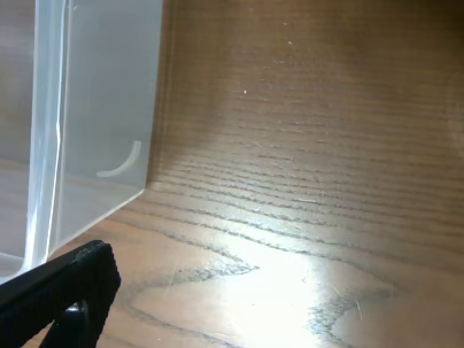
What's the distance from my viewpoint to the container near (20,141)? 10.0 inches.
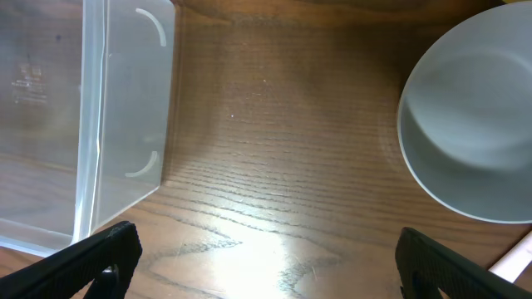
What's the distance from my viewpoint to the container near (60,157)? 10.1 inches.
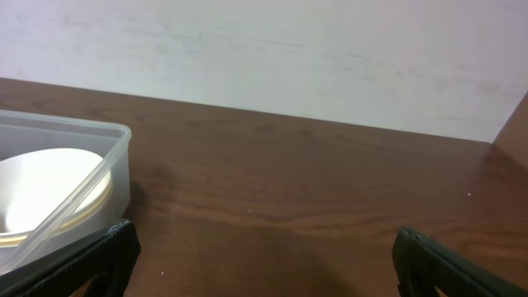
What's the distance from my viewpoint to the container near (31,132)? 11.3 inches.
